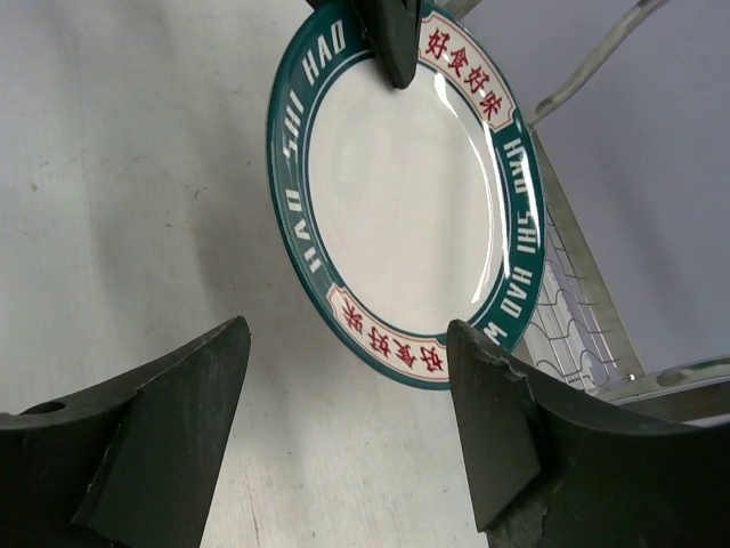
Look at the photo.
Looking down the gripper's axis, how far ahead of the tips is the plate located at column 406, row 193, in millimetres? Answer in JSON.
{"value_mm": 104}
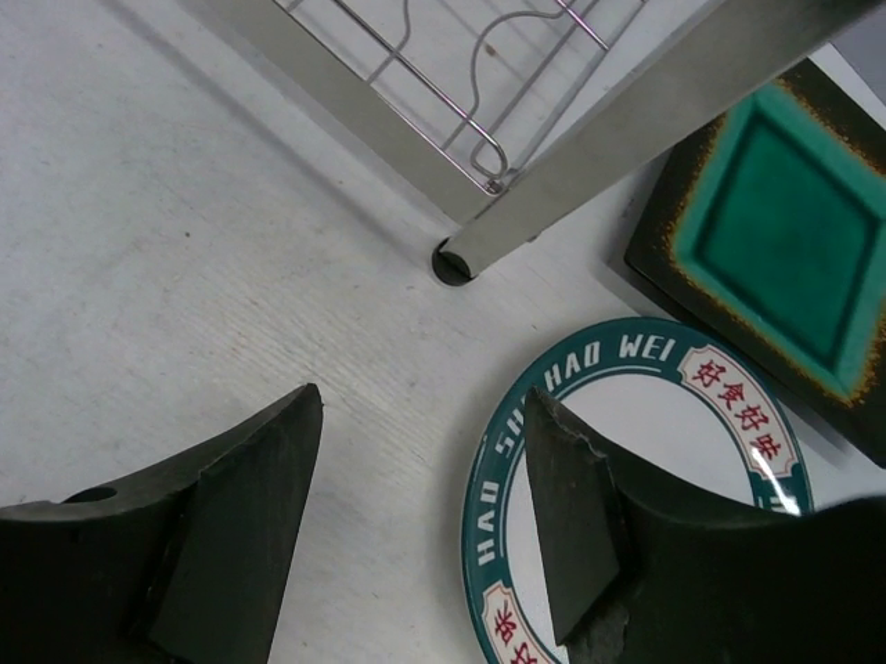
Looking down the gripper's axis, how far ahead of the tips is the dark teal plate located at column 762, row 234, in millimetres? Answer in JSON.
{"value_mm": 170}
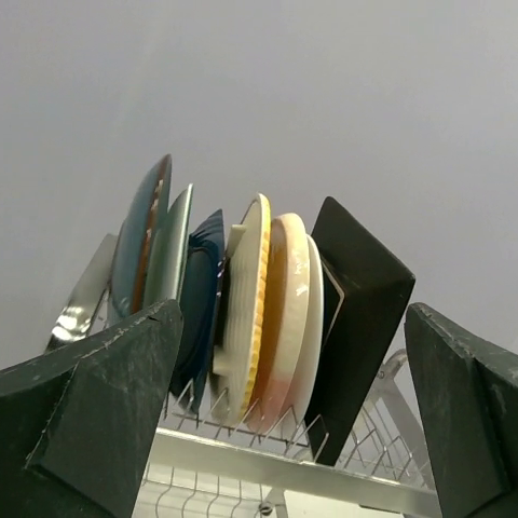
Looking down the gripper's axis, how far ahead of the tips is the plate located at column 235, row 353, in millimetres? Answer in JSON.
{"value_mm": 67}
